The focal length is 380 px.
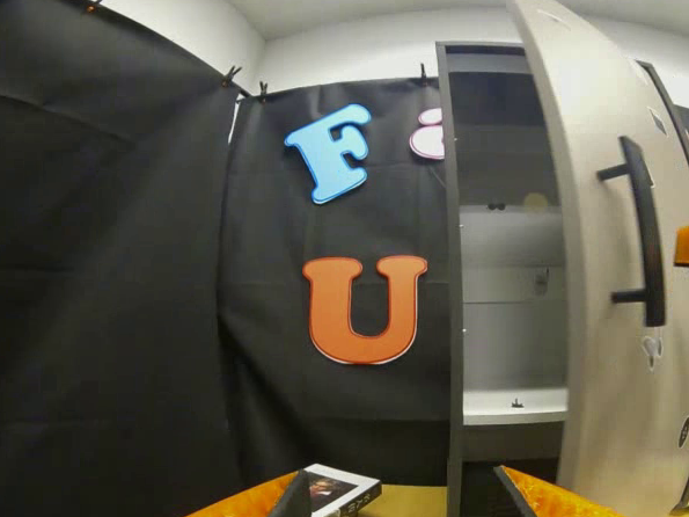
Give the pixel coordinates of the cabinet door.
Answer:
(611,275)

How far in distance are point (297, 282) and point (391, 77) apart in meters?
0.916

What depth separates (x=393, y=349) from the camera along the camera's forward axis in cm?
80.0

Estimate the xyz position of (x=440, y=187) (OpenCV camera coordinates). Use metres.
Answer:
(0.244, -0.218, 0.937)

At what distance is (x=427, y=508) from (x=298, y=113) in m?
1.277

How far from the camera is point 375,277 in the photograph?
34.33 inches

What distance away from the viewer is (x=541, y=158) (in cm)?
66.1

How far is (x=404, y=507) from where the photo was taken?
589mm

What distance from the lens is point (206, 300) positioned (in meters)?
0.884

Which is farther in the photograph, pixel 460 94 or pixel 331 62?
pixel 331 62

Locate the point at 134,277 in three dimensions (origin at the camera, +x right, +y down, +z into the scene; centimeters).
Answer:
(-49.1, 3.0, 76.8)

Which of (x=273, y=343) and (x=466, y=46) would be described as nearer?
(x=466, y=46)

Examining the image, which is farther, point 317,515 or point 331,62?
point 331,62

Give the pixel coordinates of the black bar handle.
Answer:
[645, 232]

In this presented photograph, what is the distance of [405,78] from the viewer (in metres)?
1.122

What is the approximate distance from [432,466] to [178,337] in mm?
686

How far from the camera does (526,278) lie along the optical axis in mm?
619

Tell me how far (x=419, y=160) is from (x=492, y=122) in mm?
307

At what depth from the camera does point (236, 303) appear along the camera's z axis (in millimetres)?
907
